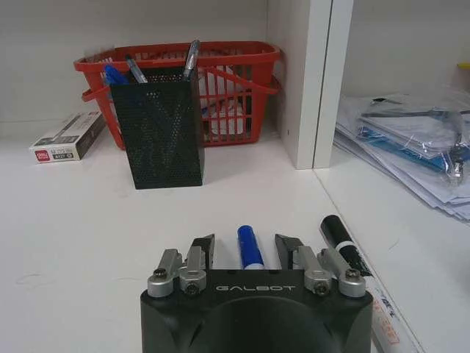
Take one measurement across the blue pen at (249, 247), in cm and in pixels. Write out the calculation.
Actual size ≈ 1.3 cm
Edges: (239, 249), (258, 246)
Size in the image = √((258 − 239)² + (249 − 246)²) = 19 px
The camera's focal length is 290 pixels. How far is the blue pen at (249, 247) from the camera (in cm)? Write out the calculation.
Distance from the camera = focal length × actual size ÷ size in the image = 290 × 1.3 ÷ 19 = 19.8 cm
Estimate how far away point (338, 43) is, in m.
0.260
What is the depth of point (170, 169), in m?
0.291
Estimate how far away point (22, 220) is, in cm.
26.4
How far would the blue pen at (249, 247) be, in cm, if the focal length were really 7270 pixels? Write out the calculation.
Distance from the camera = focal length × actual size ÷ size in the image = 7270 × 1.3 ÷ 19 = 497.4 cm
